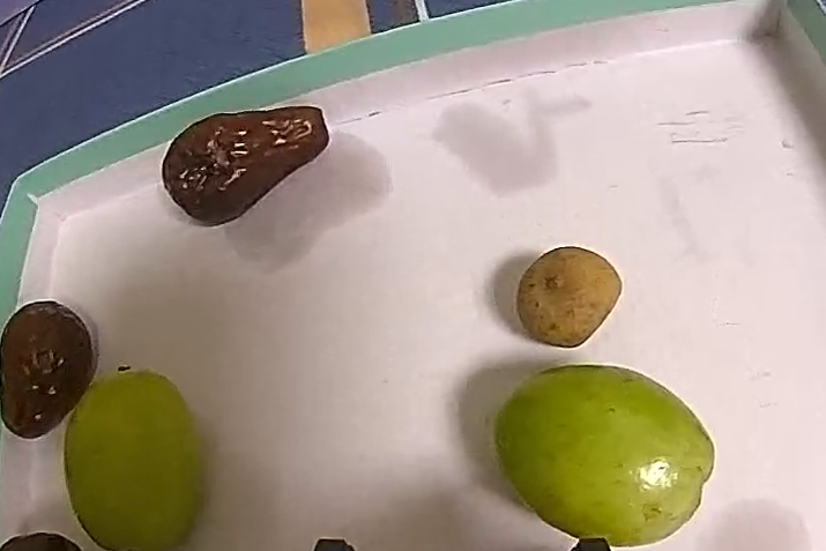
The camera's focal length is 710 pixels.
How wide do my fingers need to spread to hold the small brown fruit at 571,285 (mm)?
approximately 23 millimeters
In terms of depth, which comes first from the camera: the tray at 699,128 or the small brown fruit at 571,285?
the small brown fruit
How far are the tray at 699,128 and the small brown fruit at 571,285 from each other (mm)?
approximately 81 millimeters
